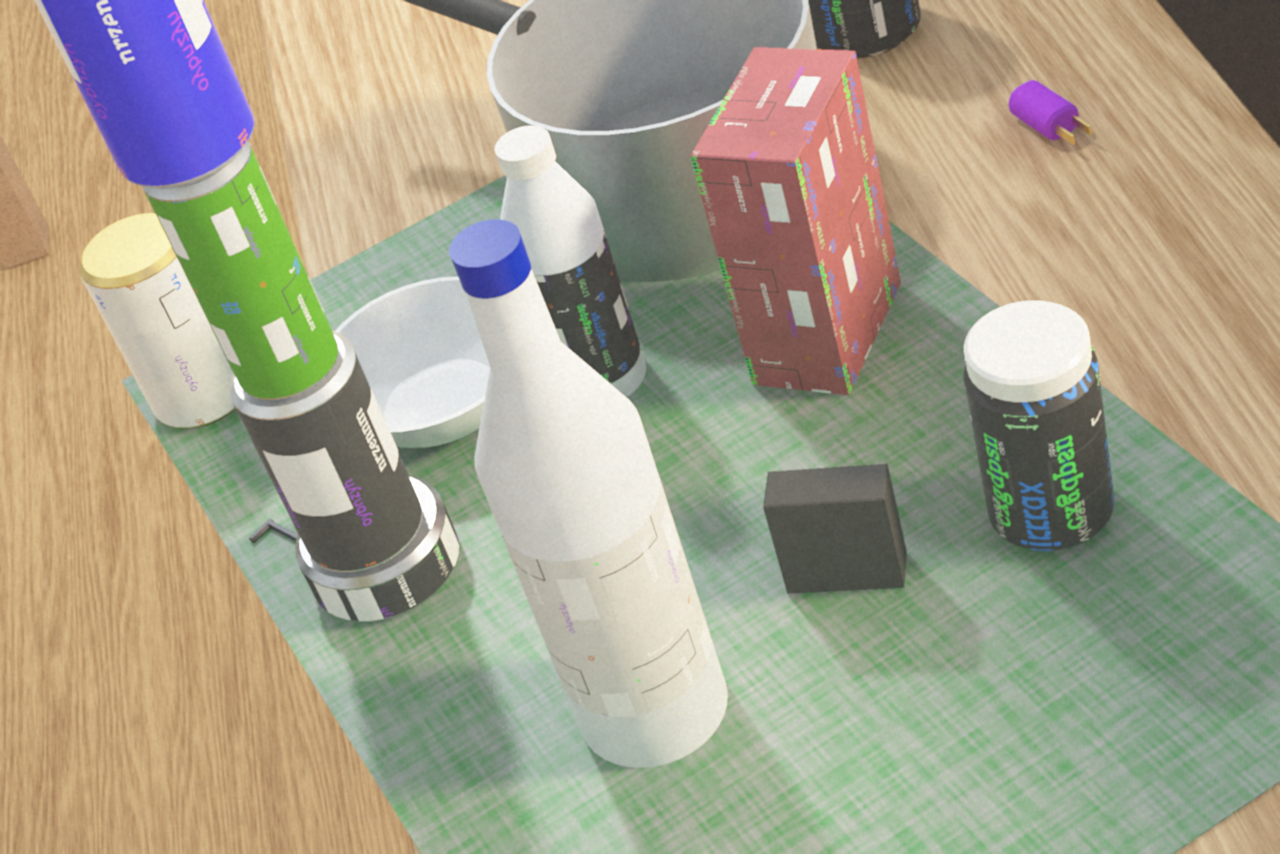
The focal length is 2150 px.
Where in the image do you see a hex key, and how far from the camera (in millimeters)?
[275, 528], 1227 millimeters

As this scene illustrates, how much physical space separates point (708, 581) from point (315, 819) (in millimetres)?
1050

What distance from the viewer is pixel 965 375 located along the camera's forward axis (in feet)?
3.418

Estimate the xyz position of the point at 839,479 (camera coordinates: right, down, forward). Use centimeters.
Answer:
(9.9, 2.6, 106.1)

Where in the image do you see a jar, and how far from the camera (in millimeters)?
[1039, 425], 1017 millimeters

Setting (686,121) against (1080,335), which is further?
(686,121)

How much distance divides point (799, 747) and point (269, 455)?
11.92 inches

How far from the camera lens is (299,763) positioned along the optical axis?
212.5 cm

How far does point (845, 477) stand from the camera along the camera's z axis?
1.061m

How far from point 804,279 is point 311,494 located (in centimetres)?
28.4

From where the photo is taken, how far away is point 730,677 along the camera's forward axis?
1073 millimetres

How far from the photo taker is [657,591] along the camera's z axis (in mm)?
975

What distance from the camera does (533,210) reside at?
1.156 meters

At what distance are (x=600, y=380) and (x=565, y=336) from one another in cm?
27.7

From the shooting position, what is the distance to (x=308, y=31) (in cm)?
163.2

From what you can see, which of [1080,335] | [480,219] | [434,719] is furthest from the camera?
[480,219]

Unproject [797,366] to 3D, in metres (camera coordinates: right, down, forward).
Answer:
(0.088, -0.034, 1.199)

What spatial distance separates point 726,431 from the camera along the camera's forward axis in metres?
1.203

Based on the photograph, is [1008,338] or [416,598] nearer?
[1008,338]
